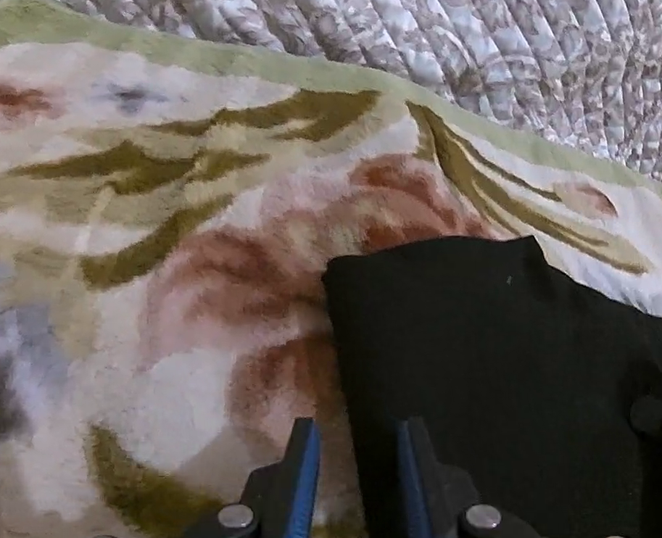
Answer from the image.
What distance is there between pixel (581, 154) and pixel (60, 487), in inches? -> 22 in
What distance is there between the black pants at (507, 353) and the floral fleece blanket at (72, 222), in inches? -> 8 in
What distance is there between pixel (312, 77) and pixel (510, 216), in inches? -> 8 in
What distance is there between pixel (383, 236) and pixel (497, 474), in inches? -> 5 in
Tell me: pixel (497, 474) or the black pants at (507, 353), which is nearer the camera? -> Pixel (497, 474)
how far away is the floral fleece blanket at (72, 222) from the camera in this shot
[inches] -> 7 in
